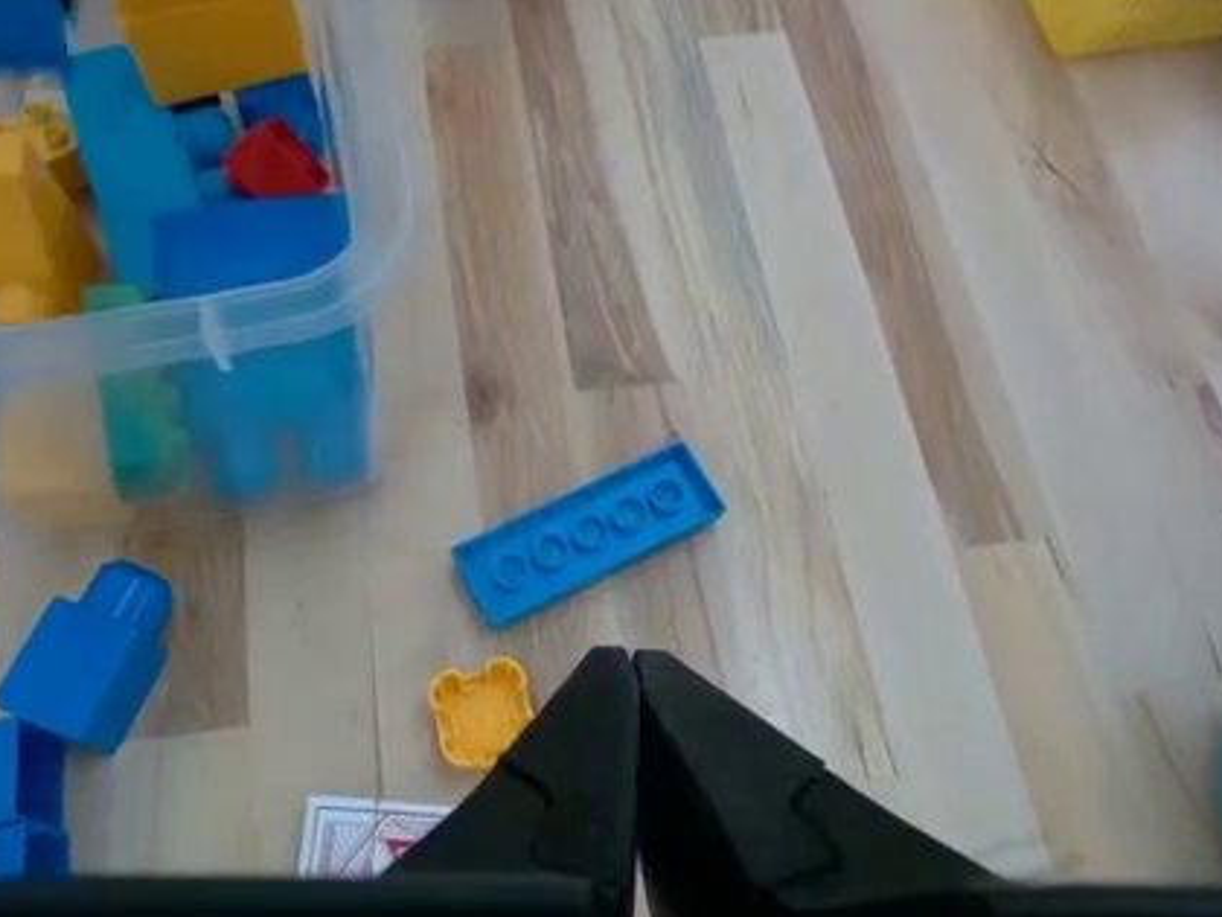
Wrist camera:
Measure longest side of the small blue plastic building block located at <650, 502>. 99 mm
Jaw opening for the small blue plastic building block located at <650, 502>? 32 mm
